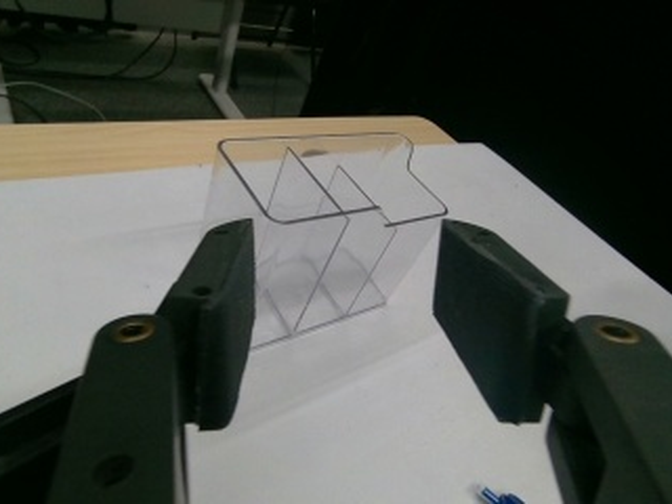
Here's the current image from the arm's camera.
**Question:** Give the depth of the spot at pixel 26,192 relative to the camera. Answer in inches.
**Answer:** 11.3 inches.

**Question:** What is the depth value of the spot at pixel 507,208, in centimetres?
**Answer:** 49.6 centimetres.

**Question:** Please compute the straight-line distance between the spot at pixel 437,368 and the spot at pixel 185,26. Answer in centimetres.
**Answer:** 155.7 centimetres.

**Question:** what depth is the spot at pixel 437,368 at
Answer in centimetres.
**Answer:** 30.0 centimetres.

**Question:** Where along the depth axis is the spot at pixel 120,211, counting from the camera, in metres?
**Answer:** 0.302 metres.

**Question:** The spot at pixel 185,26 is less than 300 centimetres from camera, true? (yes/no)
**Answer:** Yes.

